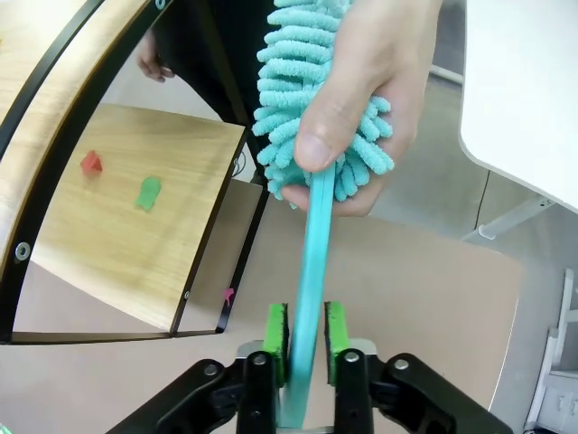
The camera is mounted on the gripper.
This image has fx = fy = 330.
As far as I can tell, point x=132, y=138 is 12.9 in from the camera.
Point x=132, y=138 and the duster handle at pixel x=312, y=244 are 11.2 in apart.
Of point x=213, y=258 and the duster handle at pixel x=312, y=244, the camera is closer to the duster handle at pixel x=312, y=244.
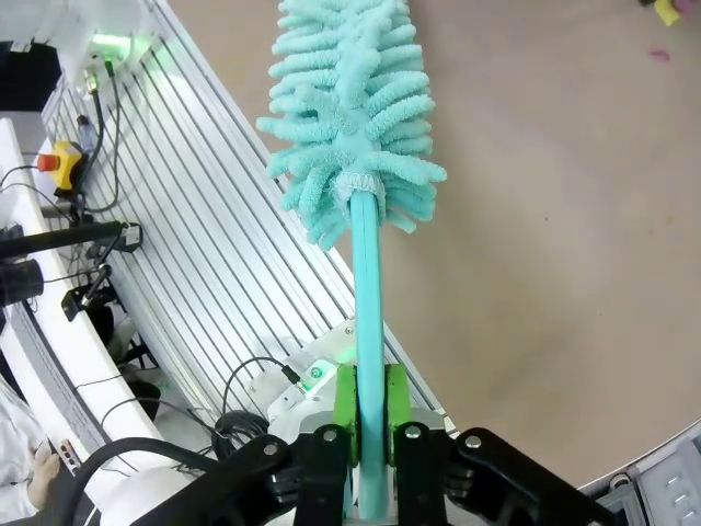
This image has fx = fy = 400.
As far as I can tell, the duster at pixel x=351, y=104 is 5.6 in from the camera.
Point x=491, y=63 and the duster at pixel x=351, y=104 are 8.9 in apart.
Of point x=177, y=368 and point x=466, y=36, the camera is closer to point x=466, y=36.
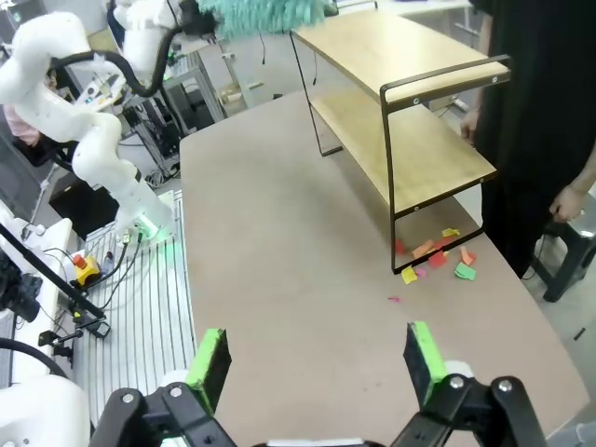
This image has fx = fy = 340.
As far as I can tell, the shelf at pixel x=410, y=101 is 13.0 in from the camera.
The shelf at pixel x=410, y=101 and point x=258, y=298 are 18.4 in apart.
Of point x=246, y=408 and point x=64, y=416, the camera is closer to point x=64, y=416.
